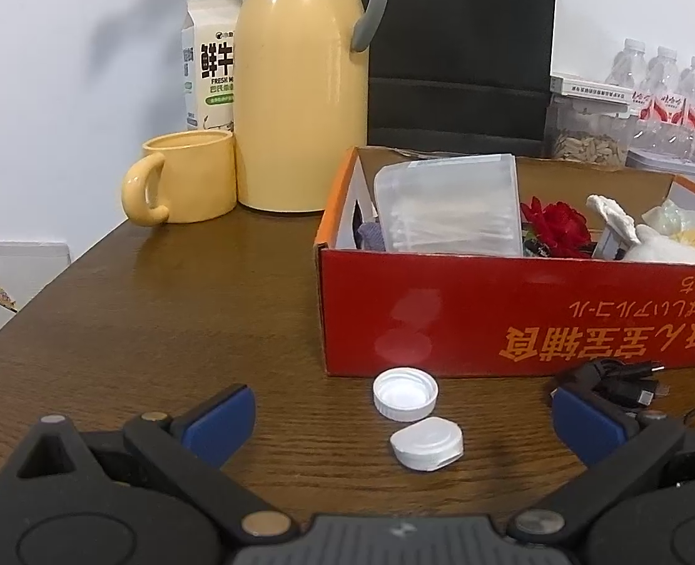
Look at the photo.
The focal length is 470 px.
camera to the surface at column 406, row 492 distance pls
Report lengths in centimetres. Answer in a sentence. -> Looking through the camera, the surface at column 406, row 492 is about 17.1 cm away.
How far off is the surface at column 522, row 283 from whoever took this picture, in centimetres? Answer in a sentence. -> The surface at column 522, row 283 is at a depth of 19.9 cm.
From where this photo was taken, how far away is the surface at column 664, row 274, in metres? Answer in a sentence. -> Measured from the camera, the surface at column 664, row 274 is 0.191 m away.
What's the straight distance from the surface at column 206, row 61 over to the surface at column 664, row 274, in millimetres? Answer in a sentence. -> The distance from the surface at column 206, row 61 to the surface at column 664, row 274 is 490 mm.
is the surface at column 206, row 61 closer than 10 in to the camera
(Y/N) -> N
